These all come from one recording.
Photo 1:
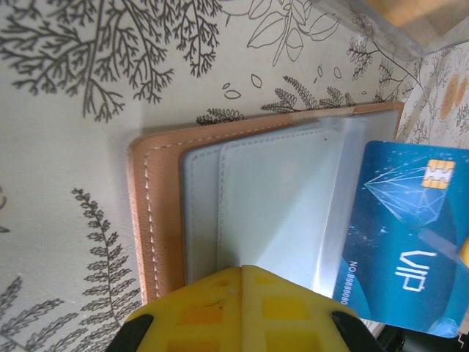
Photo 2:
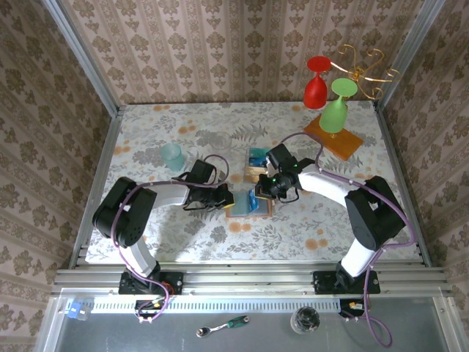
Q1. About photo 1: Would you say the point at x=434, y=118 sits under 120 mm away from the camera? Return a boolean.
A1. false

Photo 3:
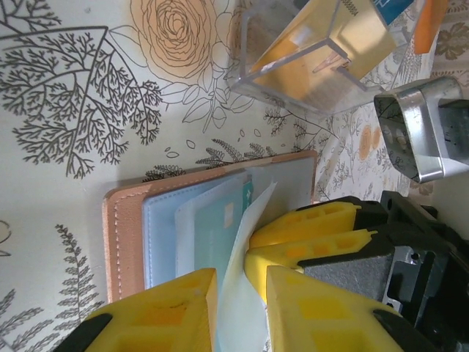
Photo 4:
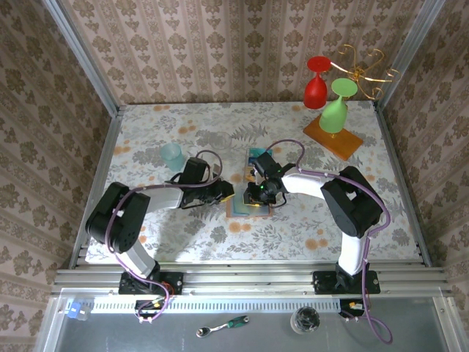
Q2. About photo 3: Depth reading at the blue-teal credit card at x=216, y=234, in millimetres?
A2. 138 mm

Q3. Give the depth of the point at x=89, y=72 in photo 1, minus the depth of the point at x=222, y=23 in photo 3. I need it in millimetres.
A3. -68 mm

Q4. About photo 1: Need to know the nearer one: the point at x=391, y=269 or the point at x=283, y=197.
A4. the point at x=283, y=197

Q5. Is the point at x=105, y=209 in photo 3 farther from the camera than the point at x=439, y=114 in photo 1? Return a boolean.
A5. false

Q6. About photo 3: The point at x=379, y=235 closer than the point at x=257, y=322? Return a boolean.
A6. true

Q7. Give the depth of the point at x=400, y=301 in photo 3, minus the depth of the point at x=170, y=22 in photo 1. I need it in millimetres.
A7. 59 mm

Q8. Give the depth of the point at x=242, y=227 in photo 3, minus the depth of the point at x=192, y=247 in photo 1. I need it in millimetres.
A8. 66 mm

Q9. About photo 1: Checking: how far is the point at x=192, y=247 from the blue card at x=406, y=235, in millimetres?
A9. 92 mm

